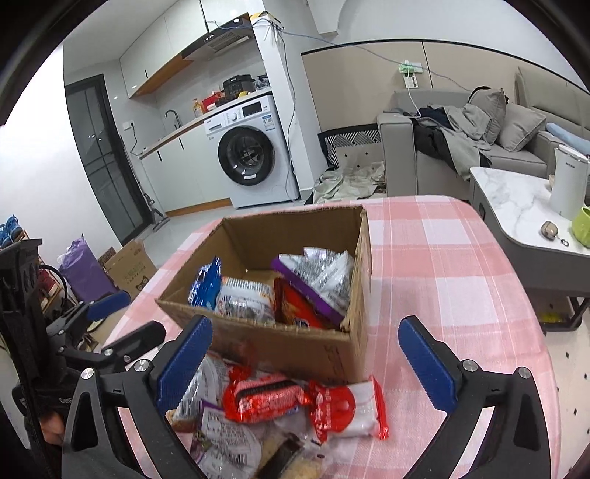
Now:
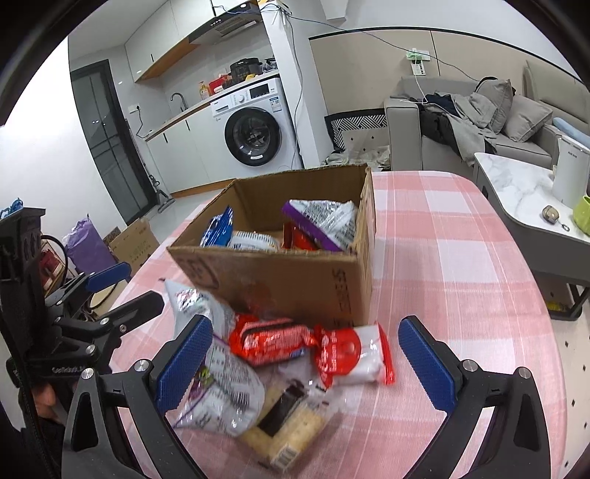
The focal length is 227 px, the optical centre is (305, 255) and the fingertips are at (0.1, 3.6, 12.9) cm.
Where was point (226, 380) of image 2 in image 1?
[223, 444]
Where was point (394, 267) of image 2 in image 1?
[390, 312]
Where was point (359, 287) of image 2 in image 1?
[353, 358]
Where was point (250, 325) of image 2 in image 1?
[244, 384]
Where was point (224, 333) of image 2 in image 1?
[219, 392]
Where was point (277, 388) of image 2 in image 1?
[273, 441]
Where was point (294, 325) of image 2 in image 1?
[288, 385]
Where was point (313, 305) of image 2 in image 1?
[307, 367]
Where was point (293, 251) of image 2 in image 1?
[283, 325]
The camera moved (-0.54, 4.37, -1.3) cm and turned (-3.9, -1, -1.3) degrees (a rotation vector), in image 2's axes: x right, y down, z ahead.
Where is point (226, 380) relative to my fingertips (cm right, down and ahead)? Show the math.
Same point in image 1: (223, 444)
Lens distortion: too large to triangulate
Depth ≈ 14.7 cm
Right of the camera ≈ -6.0 cm
Down from the camera ≈ 9.6 cm
Offset = (right, down, depth) - fingertips = (-6.0, 9.6, 14.7) - (0.1, 3.6, 12.9) = (-6.1, 6.0, 1.8) cm
Between the fingers? no
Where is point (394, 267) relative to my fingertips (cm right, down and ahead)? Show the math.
Same point in image 1: (390, 312)
Lens distortion: too large to triangulate
Depth ≈ 30.1 cm
Right of the camera ≈ 12.5 cm
Down from the camera ≈ 1.8 cm
Offset = (right, down, depth) - fingertips = (12.5, 1.8, 30.1) - (0.1, 3.6, 12.9) = (12.4, -1.8, 17.2) cm
Between the fingers? no
